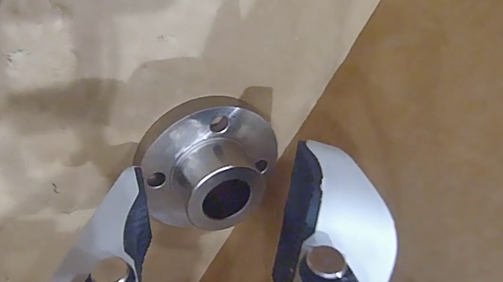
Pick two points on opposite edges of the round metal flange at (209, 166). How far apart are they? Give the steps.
True span ~ 5.0 cm
Edges: (190, 101), (228, 226)
Span in pixels = sqrt((228 - 190)**2 + (226 - 101)**2) = 131 px
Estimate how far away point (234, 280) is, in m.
0.182
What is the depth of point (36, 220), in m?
0.143
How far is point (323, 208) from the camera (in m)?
0.098
